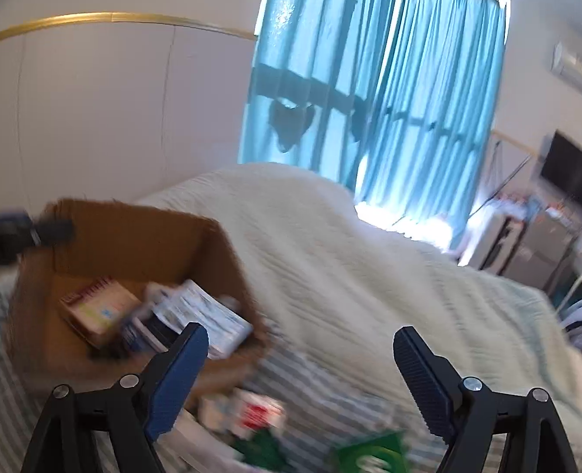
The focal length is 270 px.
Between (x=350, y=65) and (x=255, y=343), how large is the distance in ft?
5.16

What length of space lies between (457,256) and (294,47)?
77.70 inches

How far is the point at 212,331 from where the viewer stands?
263 millimetres

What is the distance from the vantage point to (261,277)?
0.48 metres

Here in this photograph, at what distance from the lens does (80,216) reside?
27.6cm

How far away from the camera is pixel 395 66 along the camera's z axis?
184.1cm

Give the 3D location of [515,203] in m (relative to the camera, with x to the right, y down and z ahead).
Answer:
(1.643, -0.279, 1.461)

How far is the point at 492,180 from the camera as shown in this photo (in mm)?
1683

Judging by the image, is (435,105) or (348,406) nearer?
(348,406)

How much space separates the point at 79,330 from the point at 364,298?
481mm

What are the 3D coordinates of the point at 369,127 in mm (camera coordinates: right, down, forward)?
(658, -934, 2088)

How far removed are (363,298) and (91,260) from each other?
0.48m

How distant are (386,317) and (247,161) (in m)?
0.88

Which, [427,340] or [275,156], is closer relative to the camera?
[427,340]

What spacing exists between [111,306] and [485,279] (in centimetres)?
84.5

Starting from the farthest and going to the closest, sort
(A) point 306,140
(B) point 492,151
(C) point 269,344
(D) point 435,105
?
(D) point 435,105, (B) point 492,151, (A) point 306,140, (C) point 269,344

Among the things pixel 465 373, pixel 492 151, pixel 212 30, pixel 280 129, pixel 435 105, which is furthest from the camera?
pixel 435 105

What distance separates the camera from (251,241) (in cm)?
54.9

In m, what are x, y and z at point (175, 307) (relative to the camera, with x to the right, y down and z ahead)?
(-0.134, 0.081, 0.283)

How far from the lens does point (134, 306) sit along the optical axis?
1.044 feet

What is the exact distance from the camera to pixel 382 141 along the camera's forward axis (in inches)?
86.17

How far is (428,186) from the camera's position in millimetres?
2087

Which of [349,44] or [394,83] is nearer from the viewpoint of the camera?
[349,44]
